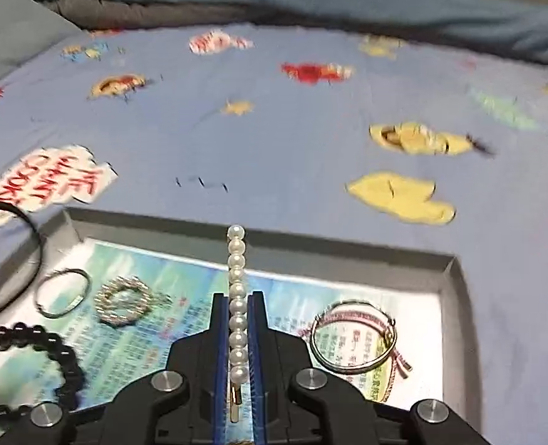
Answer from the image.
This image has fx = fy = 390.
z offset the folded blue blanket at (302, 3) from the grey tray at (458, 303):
726 mm
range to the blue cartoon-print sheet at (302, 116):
484 mm
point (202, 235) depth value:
259 mm
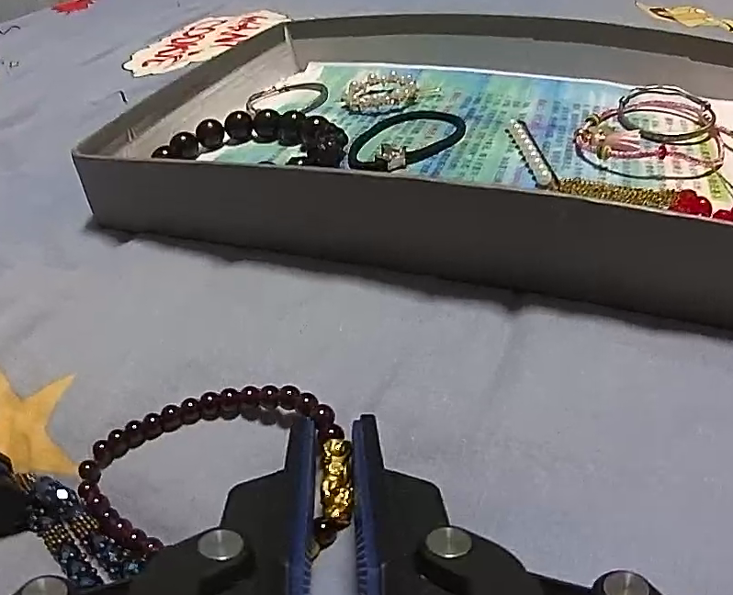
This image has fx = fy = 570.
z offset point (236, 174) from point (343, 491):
58 mm
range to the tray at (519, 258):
153 mm
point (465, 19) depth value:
291 mm
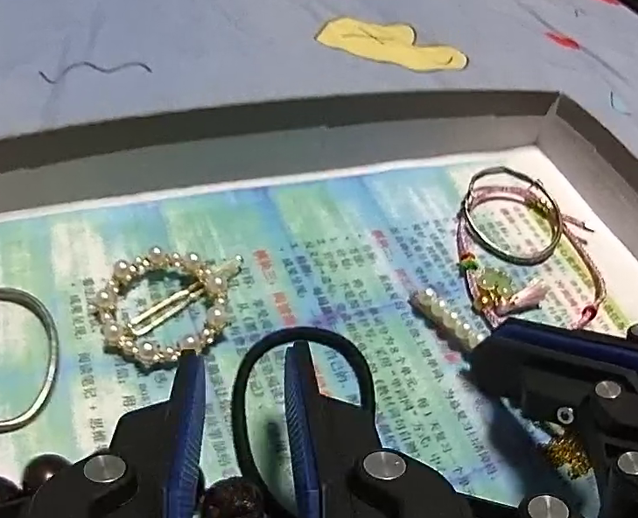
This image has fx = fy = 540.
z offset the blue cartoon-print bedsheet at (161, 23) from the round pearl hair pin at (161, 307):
133 mm
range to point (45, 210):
169 mm
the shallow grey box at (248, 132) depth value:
188 mm
